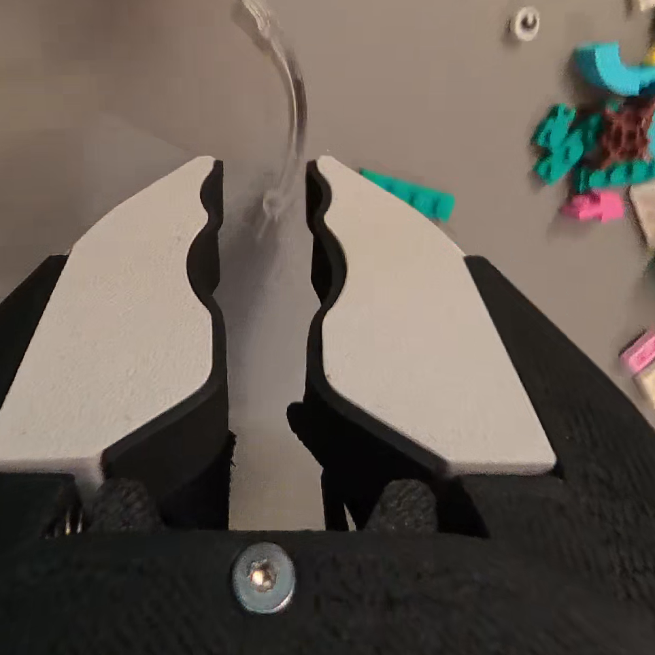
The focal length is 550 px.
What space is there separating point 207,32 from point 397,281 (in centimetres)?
8.7

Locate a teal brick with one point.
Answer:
(415, 198)

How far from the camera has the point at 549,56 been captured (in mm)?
159

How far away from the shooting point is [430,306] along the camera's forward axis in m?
0.087

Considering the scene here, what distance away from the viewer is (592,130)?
170mm

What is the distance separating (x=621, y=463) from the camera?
72 mm

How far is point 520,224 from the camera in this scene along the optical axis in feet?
0.604

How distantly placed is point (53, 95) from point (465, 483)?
123mm

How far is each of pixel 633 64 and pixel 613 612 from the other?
0.169 meters

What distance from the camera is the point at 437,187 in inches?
6.63

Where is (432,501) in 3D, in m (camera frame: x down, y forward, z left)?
(0.017, 0.066, -0.011)

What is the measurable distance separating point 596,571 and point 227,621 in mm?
36

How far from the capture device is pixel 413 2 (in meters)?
0.138

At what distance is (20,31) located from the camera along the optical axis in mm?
112

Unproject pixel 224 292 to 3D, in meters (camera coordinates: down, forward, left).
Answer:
(-0.012, 0.163, 0.031)
